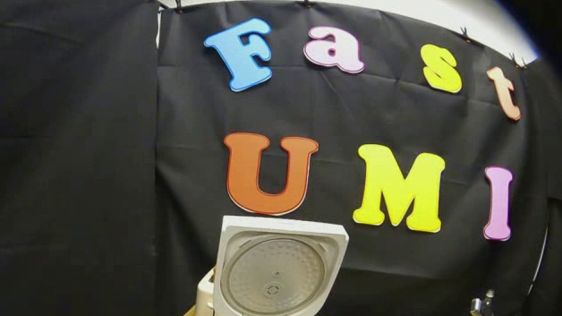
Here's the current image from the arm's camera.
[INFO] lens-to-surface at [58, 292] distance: 52.5 centimeters
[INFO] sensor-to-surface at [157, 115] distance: 96.9 centimeters
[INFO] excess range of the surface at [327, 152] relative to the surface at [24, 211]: 48.3 centimeters
